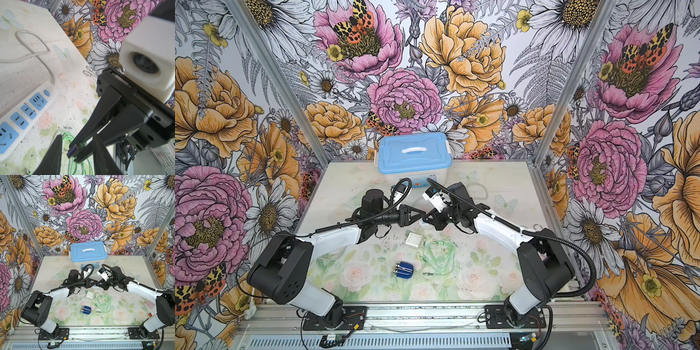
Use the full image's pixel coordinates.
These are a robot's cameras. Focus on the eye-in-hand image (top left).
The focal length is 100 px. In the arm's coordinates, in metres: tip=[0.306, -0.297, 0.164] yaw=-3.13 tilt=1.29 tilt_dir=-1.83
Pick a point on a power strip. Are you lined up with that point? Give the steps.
Power strip: at (14, 122)
Where the gripper would land if lowered straight down: (19, 157)
Gap right in the picture ~ -0.034 m
Gap up in the picture ~ 0.045 m
Picture right, in the arm's axes = (cos(yaw), sin(yaw)) = (cos(-3.13), sin(-3.13)) = (-1.000, -0.012)
Picture up, in the arm's axes = (-sin(yaw), cos(yaw)) = (0.012, -1.000)
Move = gap right * picture right + gap up * picture up = -0.034 * (-1.000, -0.012) + 0.045 * (0.012, -1.000) = (0.035, -0.045) m
New position = tip + move = (0.306, -0.297) + (0.035, -0.045) = (0.341, -0.342) m
Distance to move = sqrt(0.035**2 + (-0.045)**2) = 0.057 m
Lined up (within 0.02 m)? 0.057 >= 0.02, so no
